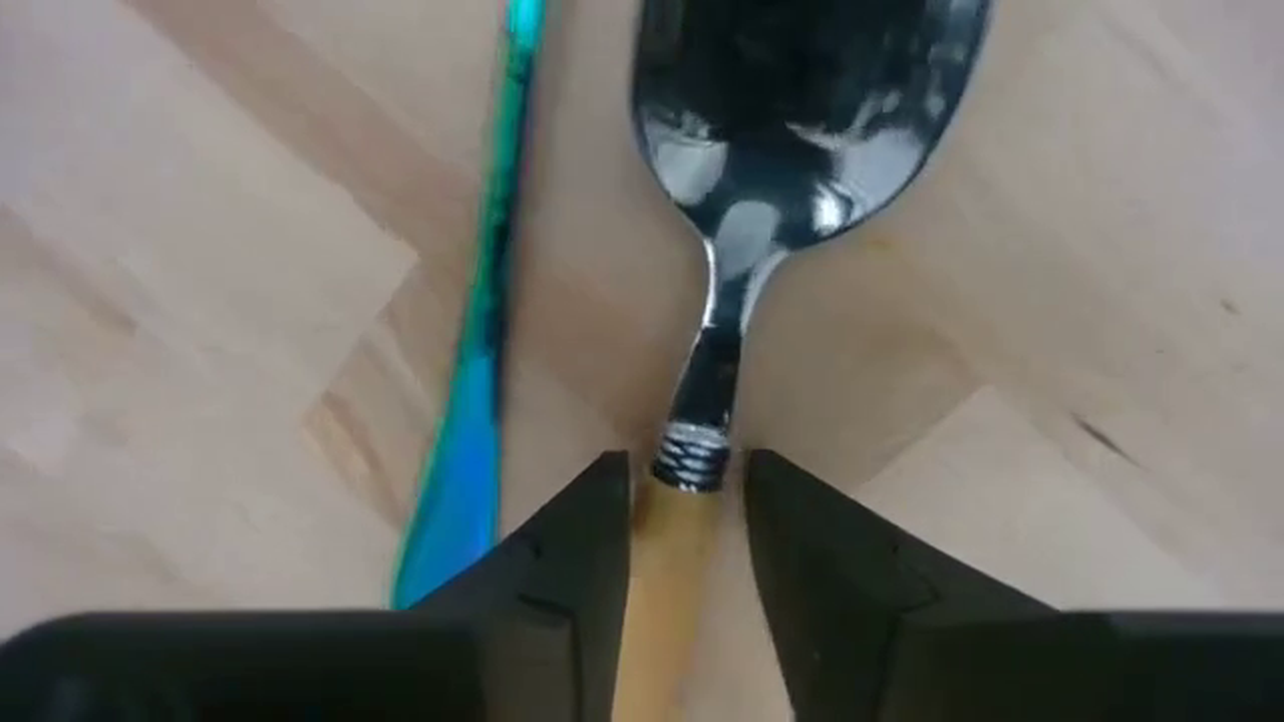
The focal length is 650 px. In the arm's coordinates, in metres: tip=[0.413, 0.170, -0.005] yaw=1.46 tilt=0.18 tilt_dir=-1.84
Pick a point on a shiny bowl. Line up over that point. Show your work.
Shiny bowl: at (805, 101)
Spot straight below the gripper: (699, 474)
Offset right in the image ≈ 0.012 m
Offset up in the image ≈ 0.058 m
Image right, in the arm's axes = (cos(yaw), sin(yaw)) = (cos(1.46), sin(1.46)) = (0.111, 0.994)
Image up, in the arm's axes = (-sin(yaw), cos(yaw)) = (-0.994, 0.111)
Move = offset right × image right + offset up × image up = 0.012 × (0.111, 0.994) + 0.058 × (-0.994, 0.111) = (-0.056, 0.018) m
New position = tip + move = (0.413, 0.170) + (-0.056, 0.018) = (0.357, 0.188) m
Distance to move = √((-0.056)² + 0.018²) = 0.059 m
Lined up before moving (within 0.02 m)? 0.059 ≥ 0.02, so no
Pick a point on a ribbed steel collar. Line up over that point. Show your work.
Ribbed steel collar: at (691, 460)
Spot straight below the gripper: (699, 474)
Offset right in the image ≈ -0.002 m
Offset up in the image ≈ 0.005 m
Image right, in the arm's axes = (cos(yaw), sin(yaw)) = (cos(1.46), sin(1.46)) = (0.111, 0.994)
Image up, in the arm's axes = (-sin(yaw), cos(yaw)) = (-0.994, 0.111)
Move = offset right × image right + offset up × image up = -0.002 × (0.111, 0.994) + 0.005 × (-0.994, 0.111) = (-0.005, -0.001) m
New position = tip + move = (0.413, 0.170) + (-0.005, -0.001) = (0.408, 0.169) m
Distance to move = √((-0.005)² + (-0.001)²) = 0.005 m
Lined up before moving (within 0.02 m)? 0.005 < 0.02, so yes
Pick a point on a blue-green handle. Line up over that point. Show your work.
Blue-green handle: at (472, 382)
Spot straight below the gripper: (699, 474)
Offset right in the image ≈ -0.039 m
Offset up in the image ≈ 0.014 m
Image right, in the arm's axes = (cos(yaw), sin(yaw)) = (cos(1.46), sin(1.46)) = (0.111, 0.994)
Image up, in the arm's axes = (-sin(yaw), cos(yaw)) = (-0.994, 0.111)
Move = offset right × image right + offset up × image up = -0.039 × (0.111, 0.994) + 0.014 × (-0.994, 0.111) = (-0.018, -0.037) m
New position = tip + move = (0.413, 0.170) + (-0.018, -0.037) = (0.395, 0.133) m
Distance to move = √((-0.018)² + (-0.037)²) = 0.041 m
Lined up before moving (within 0.02 m)? 0.041 ≥ 0.02, so no
